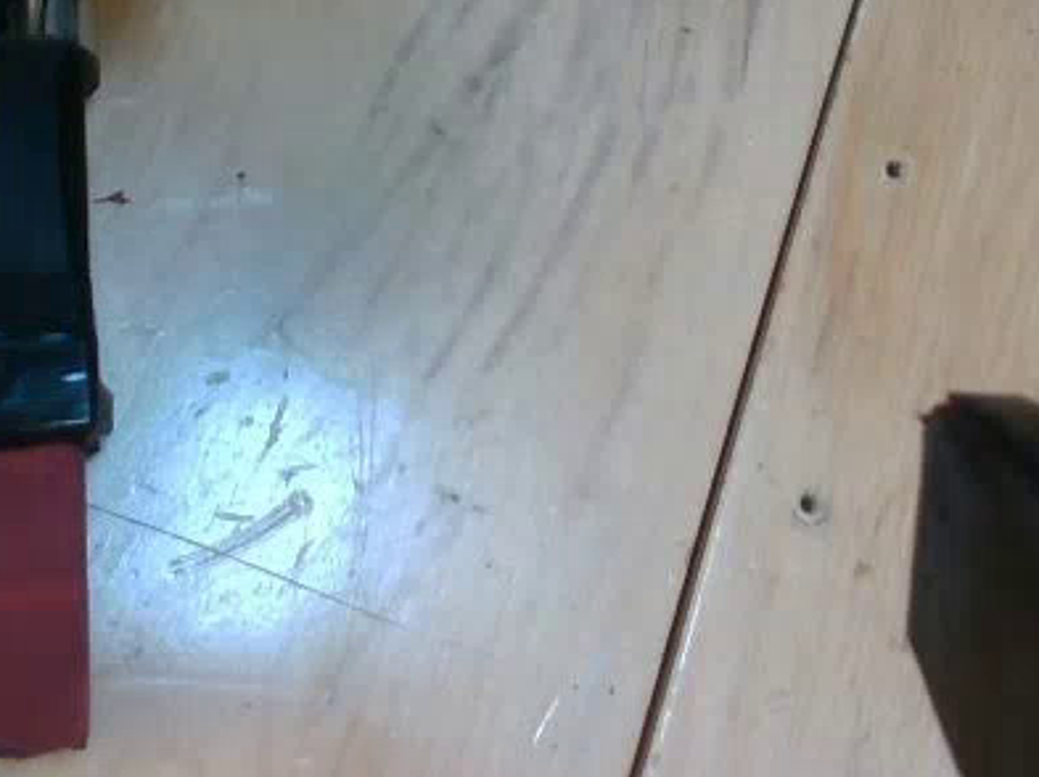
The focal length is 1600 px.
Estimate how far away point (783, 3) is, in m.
0.33
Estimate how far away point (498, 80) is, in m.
0.32
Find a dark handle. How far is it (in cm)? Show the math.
Position in the image: (22, 363)
Edges: (25, 38), (25, 445)
Apparent span = 445 − 38 = 407 px
Real span ≈ 7.1 cm
Depth = focal length × real span ÷ apparent span = 1600 × 7.1 ÷ 407 = 27.9 cm
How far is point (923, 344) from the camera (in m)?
0.31
